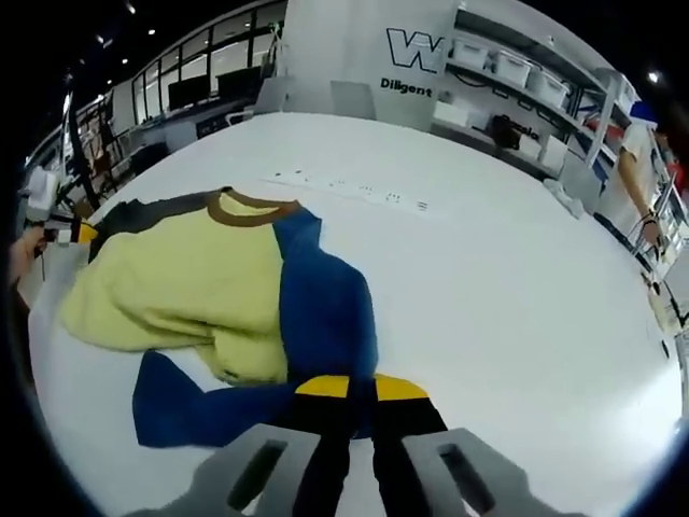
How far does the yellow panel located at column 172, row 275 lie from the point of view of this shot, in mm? 167 millimeters
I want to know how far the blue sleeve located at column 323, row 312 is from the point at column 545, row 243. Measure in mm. 401 millimeters
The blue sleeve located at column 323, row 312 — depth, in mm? 131 millimeters
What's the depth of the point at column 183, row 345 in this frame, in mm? 132 millimeters
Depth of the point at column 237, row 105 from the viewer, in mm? 1520 millimeters
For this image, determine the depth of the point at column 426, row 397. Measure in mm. 81 millimeters
